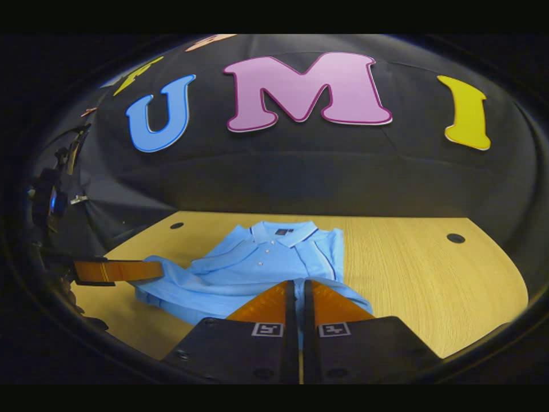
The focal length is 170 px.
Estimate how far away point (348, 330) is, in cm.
6.2
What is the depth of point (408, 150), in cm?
32.3
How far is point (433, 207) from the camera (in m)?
0.420
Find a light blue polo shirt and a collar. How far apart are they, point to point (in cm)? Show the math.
Light blue polo shirt: pixel (270, 253), depth: about 37.5 cm
Collar: pixel (305, 228), depth: about 46.2 cm
Difference across the image: about 10.2 cm
Depth difference = 46.2 - 37.5 = 8.7 cm
Distance = sqrt(difference across the image^2 + depth difference^2) = sqrt(10.2^2 + 8.7^2) = 13.4 cm
